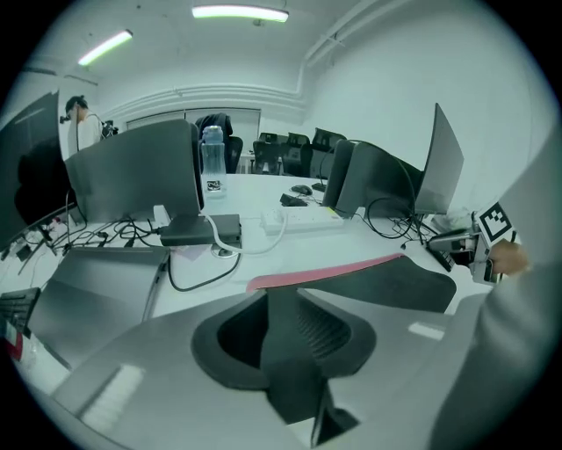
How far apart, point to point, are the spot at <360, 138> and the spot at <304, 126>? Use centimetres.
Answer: 185.6 cm.
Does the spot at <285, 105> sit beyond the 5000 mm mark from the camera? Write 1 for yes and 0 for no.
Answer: 0
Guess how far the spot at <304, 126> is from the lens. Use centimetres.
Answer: 266.2 cm.
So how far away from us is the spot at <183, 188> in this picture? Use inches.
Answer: 10.6 in.
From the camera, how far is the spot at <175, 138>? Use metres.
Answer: 0.204 m.
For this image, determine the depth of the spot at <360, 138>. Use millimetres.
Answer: 1348 mm.
